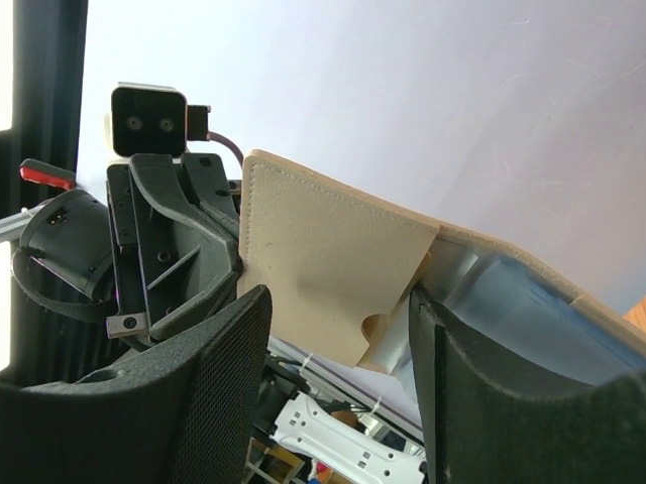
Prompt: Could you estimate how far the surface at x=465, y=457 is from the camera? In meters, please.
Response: About 0.066 meters from the camera.

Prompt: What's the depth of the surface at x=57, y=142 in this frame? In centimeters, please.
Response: 246.2 centimeters or so.

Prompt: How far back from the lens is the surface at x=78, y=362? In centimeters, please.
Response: About 392.4 centimeters.

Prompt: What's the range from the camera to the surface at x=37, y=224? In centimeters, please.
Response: Close to 29.8 centimeters.

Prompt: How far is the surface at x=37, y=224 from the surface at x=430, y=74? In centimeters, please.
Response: I'd say 47.0 centimeters.

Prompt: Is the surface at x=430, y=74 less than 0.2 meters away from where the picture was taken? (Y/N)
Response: N

